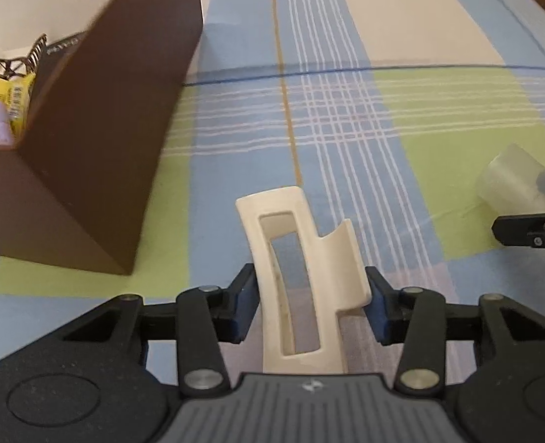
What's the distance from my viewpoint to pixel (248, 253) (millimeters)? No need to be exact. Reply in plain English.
Relative to the camera, pixel (248, 253) sits at a depth of 206 mm.

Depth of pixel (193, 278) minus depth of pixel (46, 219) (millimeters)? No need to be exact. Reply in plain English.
From the camera, pixel (193, 278) is more distant than pixel (46, 219) by 57 mm.

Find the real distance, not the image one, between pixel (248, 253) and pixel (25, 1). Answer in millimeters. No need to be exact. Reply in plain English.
Pixel (25, 1) lies at a distance from pixel (248, 253) of about 347 mm.

